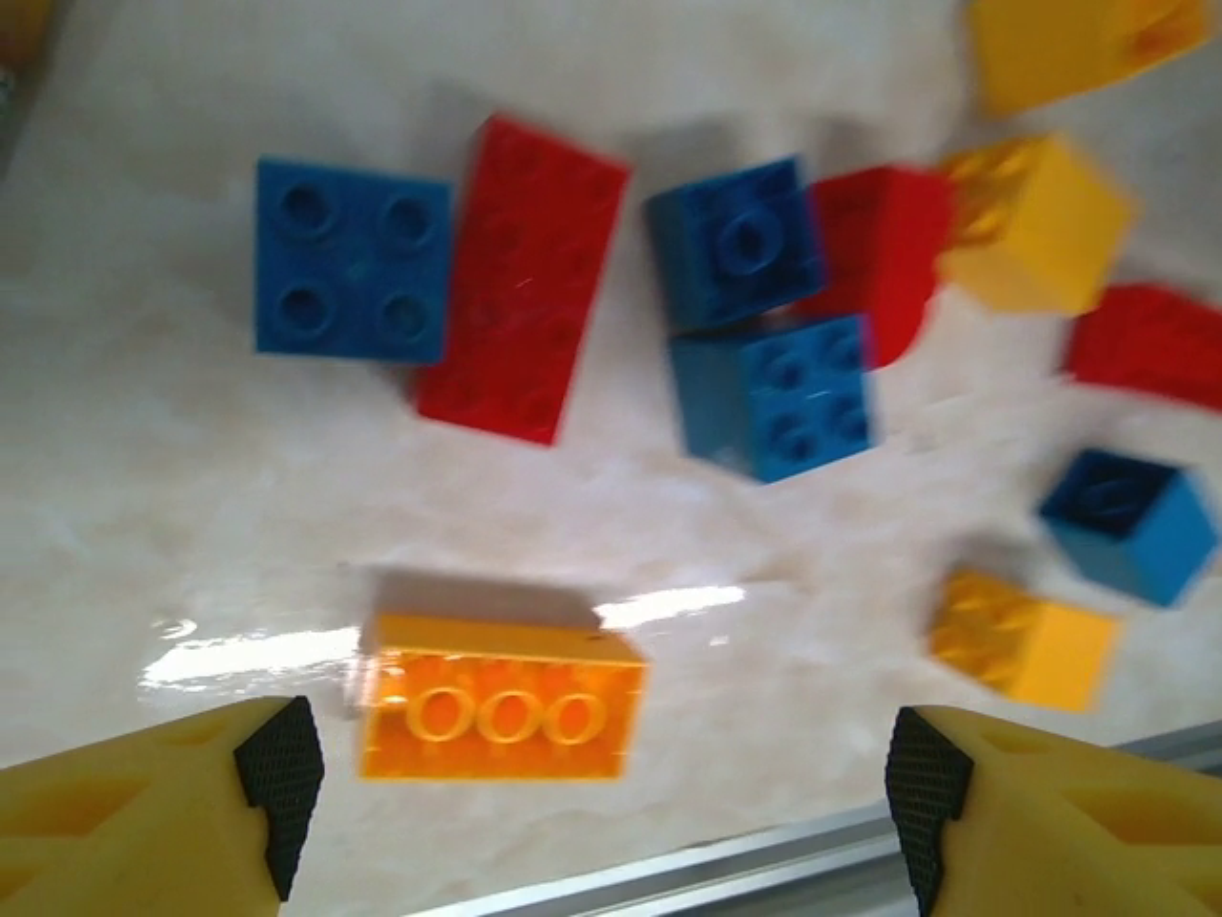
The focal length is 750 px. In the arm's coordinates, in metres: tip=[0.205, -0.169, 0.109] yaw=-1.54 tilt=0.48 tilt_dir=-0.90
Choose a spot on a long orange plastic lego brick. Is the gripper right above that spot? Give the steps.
Long orange plastic lego brick: at (501, 703)
Going straight down, the gripper lands at: (449, 542)
Error right in the picture: about 0.007 m
Error up in the picture: about -0.033 m
Picture right, in the arm's axes = (cos(yaw), sin(yaw)) = (cos(-1.54), sin(-1.54)) = (0.031, -1.000)
Picture up, in the arm's axes = (-sin(yaw), cos(yaw)) = (1.000, 0.031)
Move = error right * picture right + error up * picture up = 0.007 * (0.031, -1.000) + (-0.033) * (1.000, 0.031) = (-0.033, -0.008) m
Target = tip + move = (0.205, -0.169) + (-0.033, -0.008) = (0.172, -0.177) m
Distance to move = sqrt((-0.033)^2 + (-0.008)^2) = 0.034 m
Lined up (within 0.02 m)? 0.034 >= 0.02, so no
